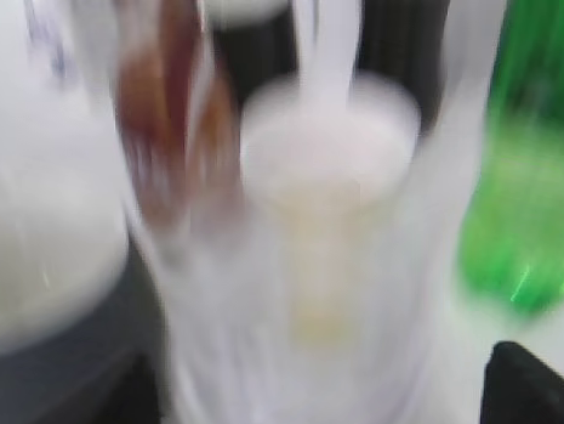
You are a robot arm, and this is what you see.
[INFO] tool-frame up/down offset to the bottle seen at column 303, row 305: 0.076 m down
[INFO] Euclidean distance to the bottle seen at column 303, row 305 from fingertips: 0.199 m
